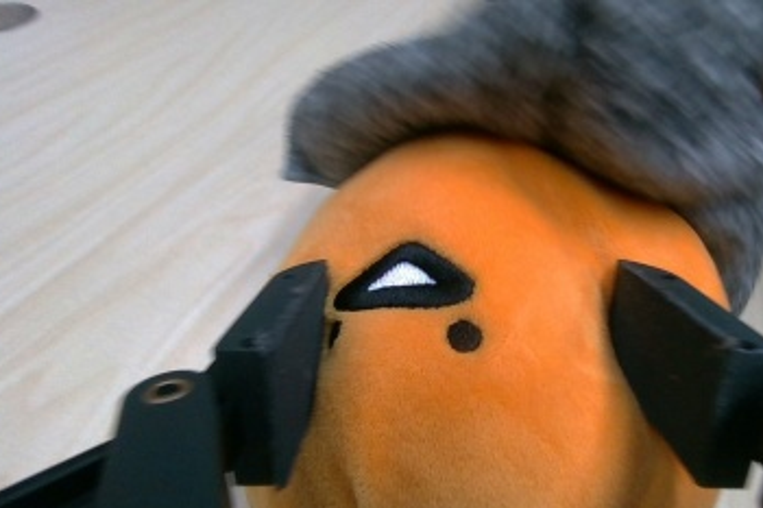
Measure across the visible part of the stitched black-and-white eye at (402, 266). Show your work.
Physical span ≈ 1.1 cm
Opposite edges: (402, 245), (404, 306)
Apparent span = sqrt((404 - 402)^2 + (306 - 245)^2) = 61 px
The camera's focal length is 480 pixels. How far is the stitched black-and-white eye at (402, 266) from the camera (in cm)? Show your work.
Depth = focal length * physical span / apparent span = 480 * 1.1 / 61 = 8.7 cm
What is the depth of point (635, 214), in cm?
9.7
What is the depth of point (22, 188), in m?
0.226
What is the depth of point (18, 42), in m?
0.312
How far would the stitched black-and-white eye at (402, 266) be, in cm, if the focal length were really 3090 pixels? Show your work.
Depth = focal length * physical span / apparent span = 3090 * 1.1 / 61 = 55.7 cm
